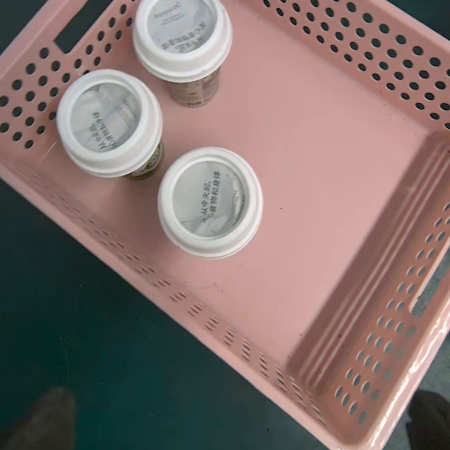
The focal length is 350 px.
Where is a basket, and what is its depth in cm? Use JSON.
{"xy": [391, 142], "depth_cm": 31.1}
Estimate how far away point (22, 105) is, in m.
0.27
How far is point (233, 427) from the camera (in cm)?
27.6
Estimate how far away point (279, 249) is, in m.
0.29
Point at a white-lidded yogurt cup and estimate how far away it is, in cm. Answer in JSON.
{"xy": [211, 188], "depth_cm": 23.3}
